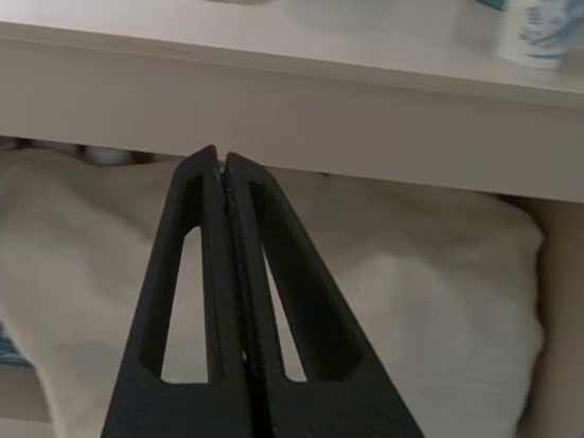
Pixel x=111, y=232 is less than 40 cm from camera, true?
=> Nope
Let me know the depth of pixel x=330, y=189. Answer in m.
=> 0.931 m.
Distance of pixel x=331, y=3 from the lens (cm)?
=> It's 68.8 cm away.
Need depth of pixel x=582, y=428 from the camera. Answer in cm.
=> I'd say 87.1 cm.
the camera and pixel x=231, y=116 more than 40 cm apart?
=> Yep
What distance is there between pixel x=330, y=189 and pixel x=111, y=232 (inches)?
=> Roughly 11.5 in in a straight line.
